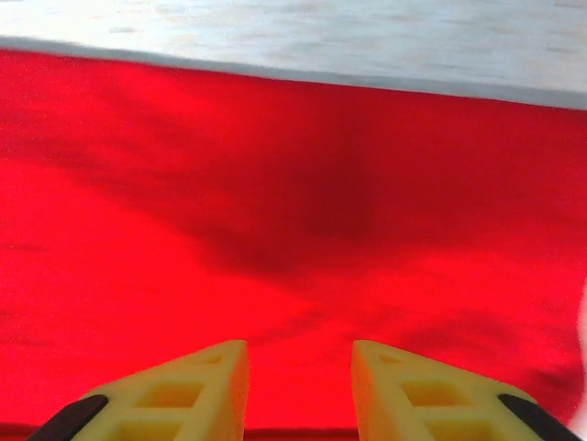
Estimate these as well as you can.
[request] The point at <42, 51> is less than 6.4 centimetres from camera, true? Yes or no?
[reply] No.
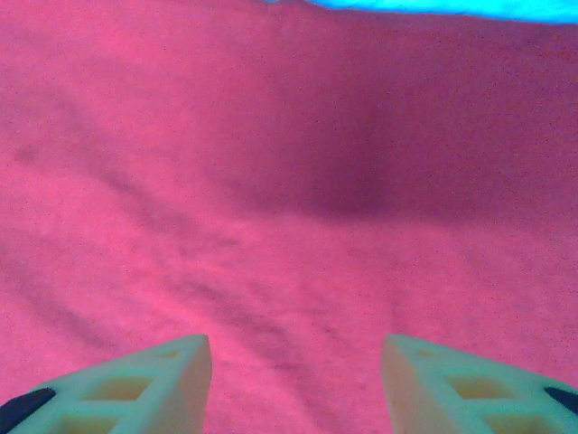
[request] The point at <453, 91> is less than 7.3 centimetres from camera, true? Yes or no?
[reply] No.
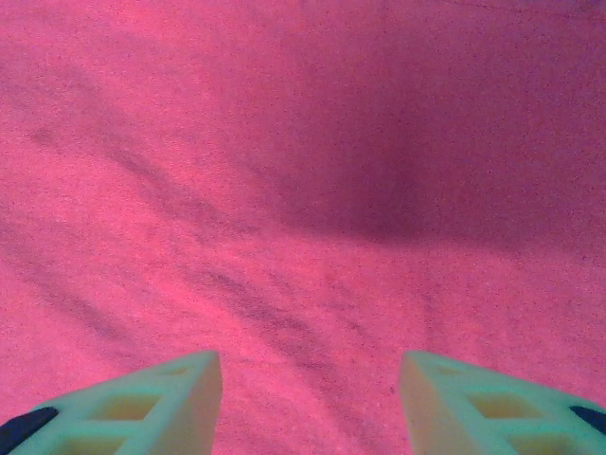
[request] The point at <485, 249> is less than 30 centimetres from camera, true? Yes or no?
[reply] Yes.
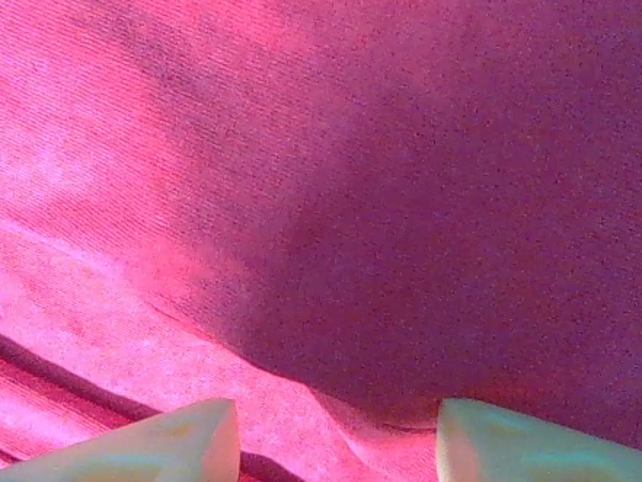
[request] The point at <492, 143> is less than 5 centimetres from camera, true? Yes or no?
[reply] No.
